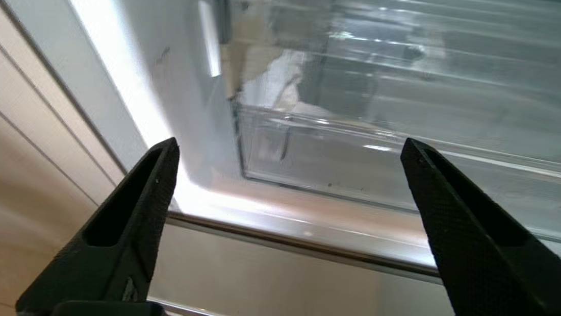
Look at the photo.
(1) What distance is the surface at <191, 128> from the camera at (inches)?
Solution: about 7.9 in
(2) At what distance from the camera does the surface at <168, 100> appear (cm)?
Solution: about 17.3 cm
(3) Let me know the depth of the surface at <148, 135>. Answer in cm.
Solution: about 18.9 cm
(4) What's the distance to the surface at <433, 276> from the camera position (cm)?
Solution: about 25.6 cm
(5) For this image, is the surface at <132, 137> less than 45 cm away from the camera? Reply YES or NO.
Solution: YES
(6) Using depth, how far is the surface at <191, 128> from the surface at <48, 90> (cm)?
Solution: about 9.2 cm
